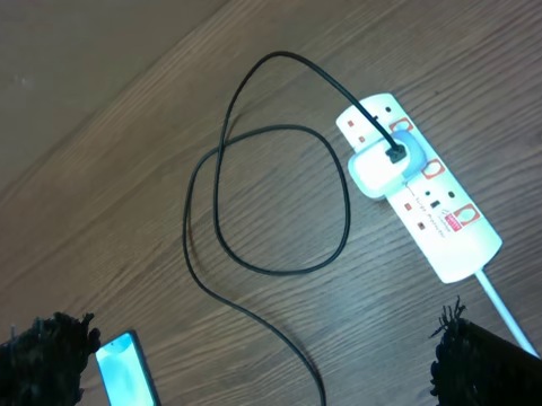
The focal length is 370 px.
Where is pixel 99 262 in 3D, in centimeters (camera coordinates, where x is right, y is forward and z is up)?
(-25.9, 54.9, -8.9)

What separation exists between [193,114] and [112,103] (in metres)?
0.164

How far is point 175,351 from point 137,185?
0.790ft

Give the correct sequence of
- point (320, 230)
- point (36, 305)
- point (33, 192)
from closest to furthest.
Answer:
point (320, 230)
point (36, 305)
point (33, 192)

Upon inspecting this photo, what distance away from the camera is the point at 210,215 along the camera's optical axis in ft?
1.591

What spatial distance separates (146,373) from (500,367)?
50.7cm

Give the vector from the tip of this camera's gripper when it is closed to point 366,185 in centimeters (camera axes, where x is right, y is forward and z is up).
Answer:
(9.5, 26.7, 5.2)

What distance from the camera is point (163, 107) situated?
541 millimetres

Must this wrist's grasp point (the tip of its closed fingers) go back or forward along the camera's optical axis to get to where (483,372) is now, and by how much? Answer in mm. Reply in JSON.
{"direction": "back", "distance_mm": 17}

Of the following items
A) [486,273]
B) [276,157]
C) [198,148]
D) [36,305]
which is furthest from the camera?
[36,305]

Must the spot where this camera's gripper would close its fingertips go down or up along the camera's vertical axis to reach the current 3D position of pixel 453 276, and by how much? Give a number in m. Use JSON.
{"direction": "down", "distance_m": 0.036}

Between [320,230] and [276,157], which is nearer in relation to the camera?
[320,230]

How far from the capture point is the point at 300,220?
0.436 meters

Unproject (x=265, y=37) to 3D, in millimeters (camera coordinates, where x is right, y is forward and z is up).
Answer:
(-7, 489, 222)

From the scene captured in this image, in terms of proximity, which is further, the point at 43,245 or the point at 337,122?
the point at 43,245

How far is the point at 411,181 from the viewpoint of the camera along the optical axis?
369 millimetres

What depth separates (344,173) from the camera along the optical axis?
42.4cm

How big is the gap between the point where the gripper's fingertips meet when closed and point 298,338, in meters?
0.348

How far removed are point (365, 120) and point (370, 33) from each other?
12.0cm

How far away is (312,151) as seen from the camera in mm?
443

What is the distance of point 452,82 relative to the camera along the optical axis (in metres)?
0.392

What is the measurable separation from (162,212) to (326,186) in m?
0.238

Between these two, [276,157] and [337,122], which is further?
[276,157]

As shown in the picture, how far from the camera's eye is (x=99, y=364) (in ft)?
1.701

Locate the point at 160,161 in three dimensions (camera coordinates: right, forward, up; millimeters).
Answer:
(-160, 530, 60)

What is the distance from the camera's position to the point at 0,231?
65.1 cm

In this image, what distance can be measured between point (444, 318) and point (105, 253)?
461mm
